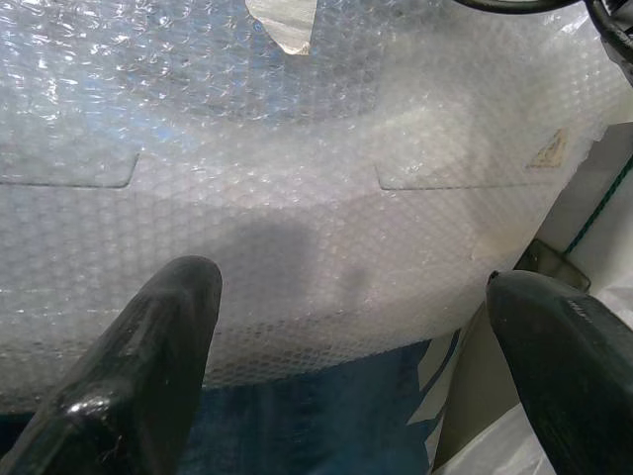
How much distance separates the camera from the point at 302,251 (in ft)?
0.82

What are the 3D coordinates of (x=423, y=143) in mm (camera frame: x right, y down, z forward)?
(64, -57, 246)

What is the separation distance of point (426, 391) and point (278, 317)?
0.827ft

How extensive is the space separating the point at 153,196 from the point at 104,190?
0.071 feet

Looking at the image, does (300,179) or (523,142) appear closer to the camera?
(300,179)

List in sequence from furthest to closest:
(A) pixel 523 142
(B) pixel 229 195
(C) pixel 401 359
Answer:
(C) pixel 401 359
(A) pixel 523 142
(B) pixel 229 195

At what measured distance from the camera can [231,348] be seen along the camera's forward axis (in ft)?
0.91

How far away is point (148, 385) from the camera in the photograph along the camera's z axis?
6.1 cm

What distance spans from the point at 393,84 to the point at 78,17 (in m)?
0.15

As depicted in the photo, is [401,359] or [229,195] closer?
[229,195]

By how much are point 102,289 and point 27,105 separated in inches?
3.85

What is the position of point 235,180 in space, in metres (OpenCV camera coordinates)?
(-0.044, -0.029, 0.209)

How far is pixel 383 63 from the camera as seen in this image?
0.21 m

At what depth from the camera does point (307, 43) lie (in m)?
0.18

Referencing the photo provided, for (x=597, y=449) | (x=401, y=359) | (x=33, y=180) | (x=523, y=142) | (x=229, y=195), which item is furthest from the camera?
(x=401, y=359)

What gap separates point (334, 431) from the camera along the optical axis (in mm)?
396

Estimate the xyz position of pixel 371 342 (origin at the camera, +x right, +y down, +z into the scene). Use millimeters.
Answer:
(45, 91, 349)

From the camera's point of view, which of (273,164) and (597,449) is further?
(273,164)

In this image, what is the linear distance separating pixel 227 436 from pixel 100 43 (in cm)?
29.8

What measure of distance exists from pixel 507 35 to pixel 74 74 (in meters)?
0.23

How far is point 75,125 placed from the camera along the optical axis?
0.562 feet

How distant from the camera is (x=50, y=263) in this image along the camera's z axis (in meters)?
0.20

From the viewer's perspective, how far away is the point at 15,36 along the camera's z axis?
0.15 metres
